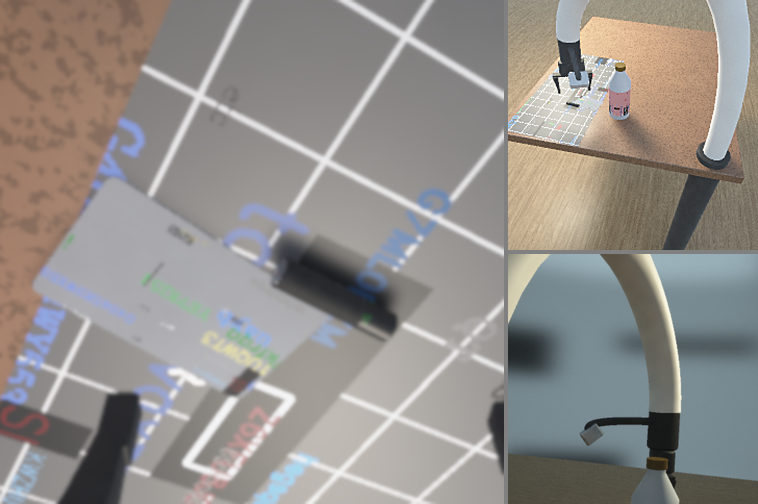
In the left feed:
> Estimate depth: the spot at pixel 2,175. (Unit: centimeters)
I'd estimate 21.2 cm.
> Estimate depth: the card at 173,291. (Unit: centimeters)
I'd estimate 23.2 cm.
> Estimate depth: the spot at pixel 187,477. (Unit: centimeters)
I'd estimate 29.0 cm.
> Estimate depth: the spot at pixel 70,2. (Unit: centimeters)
I'd estimate 18.4 cm.
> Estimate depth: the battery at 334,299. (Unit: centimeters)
I'd estimate 22.1 cm.
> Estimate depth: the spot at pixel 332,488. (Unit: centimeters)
I'd estimate 29.1 cm.
